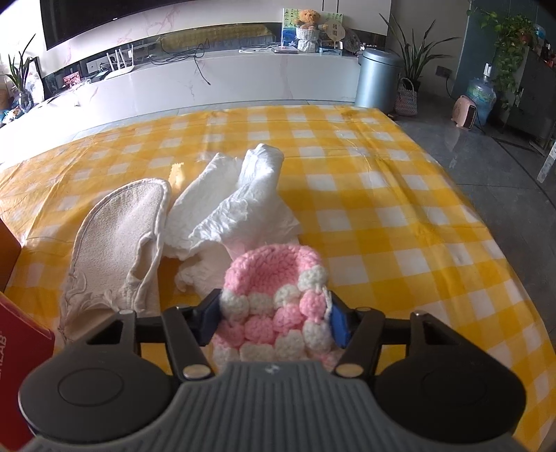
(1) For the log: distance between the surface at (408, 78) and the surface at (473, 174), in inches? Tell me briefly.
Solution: Straight-line distance, the surface at (408, 78) to the surface at (473, 174): 32 inches.
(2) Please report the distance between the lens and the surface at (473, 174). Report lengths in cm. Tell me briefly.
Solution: In this image, the depth of the surface at (473, 174) is roughly 102 centimetres.
